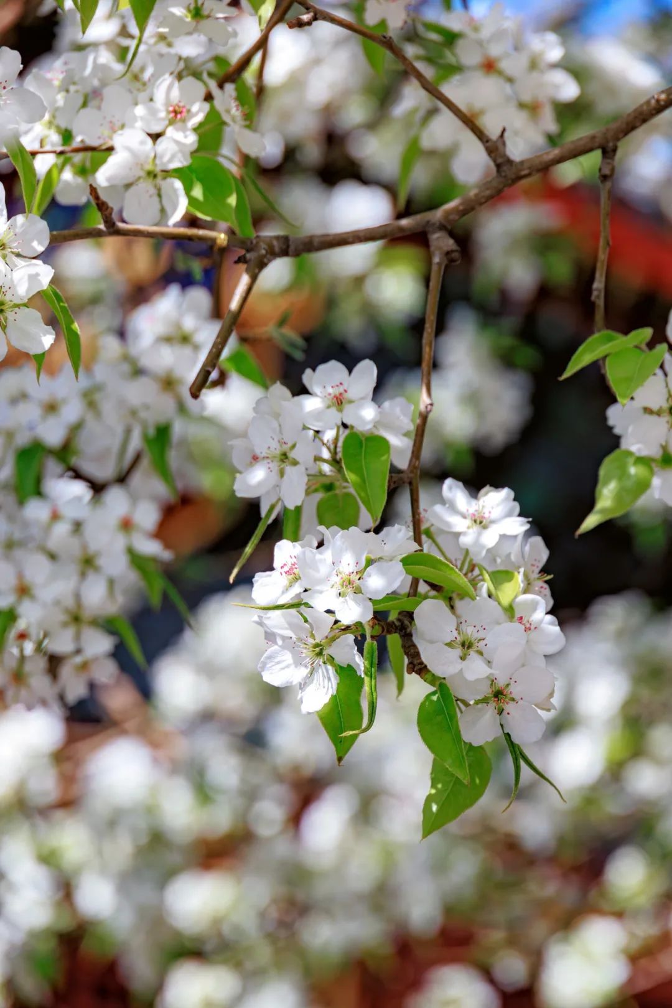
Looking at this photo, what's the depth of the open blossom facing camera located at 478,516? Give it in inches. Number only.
16.0
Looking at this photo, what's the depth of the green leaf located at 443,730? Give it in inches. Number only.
14.4
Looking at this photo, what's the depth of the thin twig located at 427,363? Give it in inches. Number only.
16.4
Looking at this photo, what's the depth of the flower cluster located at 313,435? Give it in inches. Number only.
16.4
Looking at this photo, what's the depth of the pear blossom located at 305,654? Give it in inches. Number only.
14.6
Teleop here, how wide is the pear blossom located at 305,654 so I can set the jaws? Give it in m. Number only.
0.025
